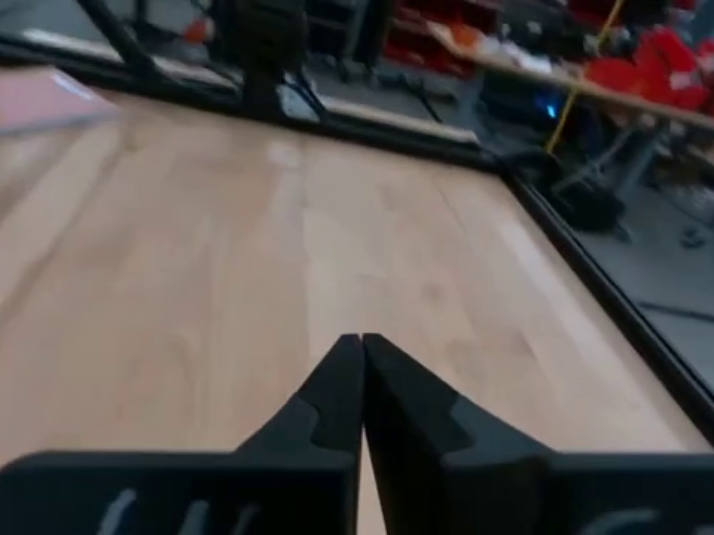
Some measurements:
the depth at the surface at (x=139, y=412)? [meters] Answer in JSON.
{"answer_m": 0.248}
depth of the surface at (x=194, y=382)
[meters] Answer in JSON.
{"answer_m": 0.275}
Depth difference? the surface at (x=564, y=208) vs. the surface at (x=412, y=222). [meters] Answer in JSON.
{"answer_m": 2.352}
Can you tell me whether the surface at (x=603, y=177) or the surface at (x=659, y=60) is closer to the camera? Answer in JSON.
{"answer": "surface at (x=659, y=60)"}
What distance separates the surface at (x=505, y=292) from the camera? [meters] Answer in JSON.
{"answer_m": 0.466}
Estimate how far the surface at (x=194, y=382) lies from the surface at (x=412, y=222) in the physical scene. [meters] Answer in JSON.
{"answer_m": 0.319}
